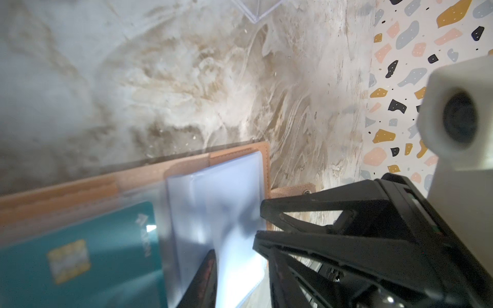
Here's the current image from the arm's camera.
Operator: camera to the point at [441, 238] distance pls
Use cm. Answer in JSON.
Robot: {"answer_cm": 8.8}
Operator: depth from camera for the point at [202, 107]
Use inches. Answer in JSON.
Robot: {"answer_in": 3.7}
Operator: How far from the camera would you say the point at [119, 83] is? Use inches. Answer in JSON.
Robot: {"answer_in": 2.6}
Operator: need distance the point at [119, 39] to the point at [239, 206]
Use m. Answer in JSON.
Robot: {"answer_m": 0.096}
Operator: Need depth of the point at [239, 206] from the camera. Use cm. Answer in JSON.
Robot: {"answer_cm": 11.3}
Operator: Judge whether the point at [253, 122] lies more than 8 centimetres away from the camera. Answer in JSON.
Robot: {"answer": true}
